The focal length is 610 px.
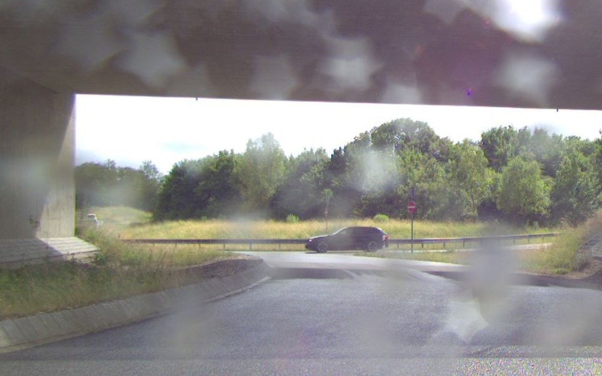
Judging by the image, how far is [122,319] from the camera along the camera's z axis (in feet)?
27.9

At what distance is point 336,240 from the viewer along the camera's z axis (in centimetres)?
3636

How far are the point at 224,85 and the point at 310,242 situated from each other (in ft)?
71.0

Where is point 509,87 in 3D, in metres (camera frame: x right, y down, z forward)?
(6.66, -3.09, 18.96)

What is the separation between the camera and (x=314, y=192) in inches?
2898

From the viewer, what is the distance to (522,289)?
12.2 m

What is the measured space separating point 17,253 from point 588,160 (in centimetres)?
7111

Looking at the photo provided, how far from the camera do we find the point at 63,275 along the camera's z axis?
10696 mm

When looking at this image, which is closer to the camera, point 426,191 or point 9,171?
point 9,171

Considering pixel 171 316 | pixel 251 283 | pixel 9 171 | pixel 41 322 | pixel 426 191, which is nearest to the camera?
pixel 41 322

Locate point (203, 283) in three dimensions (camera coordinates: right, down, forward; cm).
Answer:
(-172, 166, 1146)

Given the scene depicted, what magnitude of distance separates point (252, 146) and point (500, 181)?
3539 cm

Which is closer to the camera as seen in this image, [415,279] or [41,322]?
[41,322]

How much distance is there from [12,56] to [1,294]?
994cm

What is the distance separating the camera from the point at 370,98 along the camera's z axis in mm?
21781

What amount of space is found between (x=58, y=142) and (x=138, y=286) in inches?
527

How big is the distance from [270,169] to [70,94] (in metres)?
57.2

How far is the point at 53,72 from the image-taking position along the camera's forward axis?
62.1 feet

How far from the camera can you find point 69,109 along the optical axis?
23103 millimetres

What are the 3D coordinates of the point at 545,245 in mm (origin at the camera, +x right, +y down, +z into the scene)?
(10417, 2347, 24836)

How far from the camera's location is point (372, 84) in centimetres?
1912

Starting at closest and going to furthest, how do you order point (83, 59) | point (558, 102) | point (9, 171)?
point (83, 59)
point (9, 171)
point (558, 102)

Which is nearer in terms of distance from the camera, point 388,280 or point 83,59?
point 388,280
